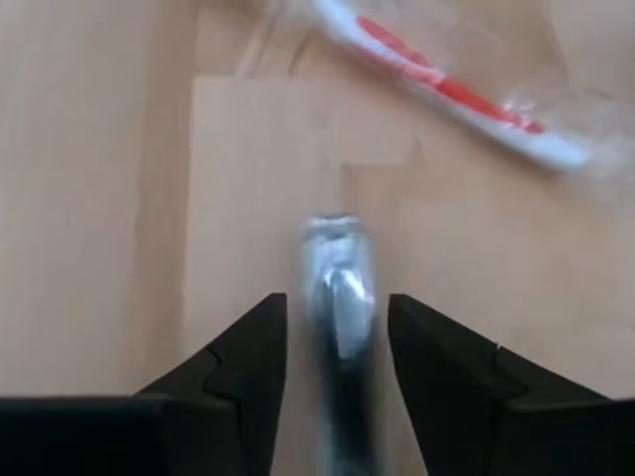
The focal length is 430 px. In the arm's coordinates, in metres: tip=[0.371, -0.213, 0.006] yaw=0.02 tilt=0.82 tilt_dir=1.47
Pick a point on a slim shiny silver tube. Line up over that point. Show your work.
Slim shiny silver tube: at (335, 311)
Going straight down, the gripper lands at: (340, 316)
Error right in the picture ≈ -0.001 m
Error up in the picture ≈ 0.001 m
Picture right, in the arm's axes = (cos(yaw), sin(yaw)) = (cos(0.02), sin(0.02)) = (1.000, 0.020)
Picture up, in the arm's axes = (-sin(yaw), cos(yaw)) = (-0.020, 1.000)
Move = error right × picture right + error up × picture up = -0.001 × (1.000, 0.020) + 0.001 × (-0.020, 1.000) = (-0.001, 0.001) m
Goal = tip + move = (0.371, -0.213) + (-0.001, 0.001) = (0.370, -0.212) m
Distance to move = √((-0.001)² + 0.001²) = 0.001 m
Lined up already (within 0.02 m)? 0.001 < 0.02, so yes
